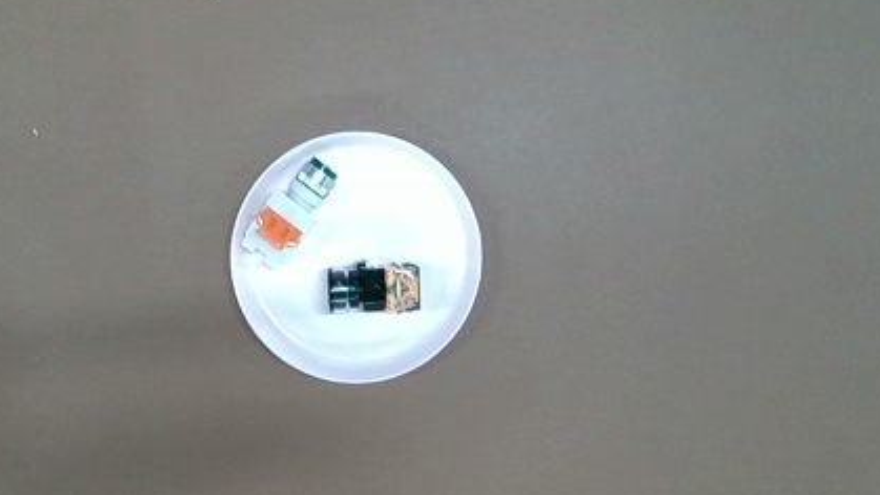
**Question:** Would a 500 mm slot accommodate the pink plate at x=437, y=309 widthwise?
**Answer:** Yes.

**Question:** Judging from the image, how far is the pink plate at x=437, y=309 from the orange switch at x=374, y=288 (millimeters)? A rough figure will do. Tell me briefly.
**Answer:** Around 51 mm.

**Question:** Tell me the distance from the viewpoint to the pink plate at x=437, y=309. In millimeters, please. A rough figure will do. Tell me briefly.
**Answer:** Approximately 614 mm.

